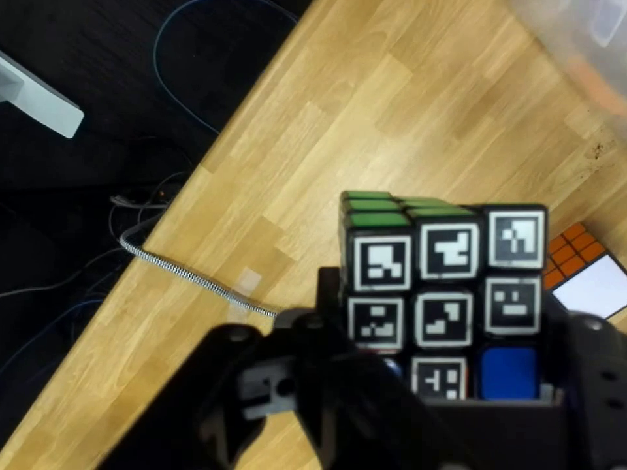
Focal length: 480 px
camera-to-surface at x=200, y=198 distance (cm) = 43.2
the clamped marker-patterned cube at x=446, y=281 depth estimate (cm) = 13.3
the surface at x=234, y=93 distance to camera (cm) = 109.2
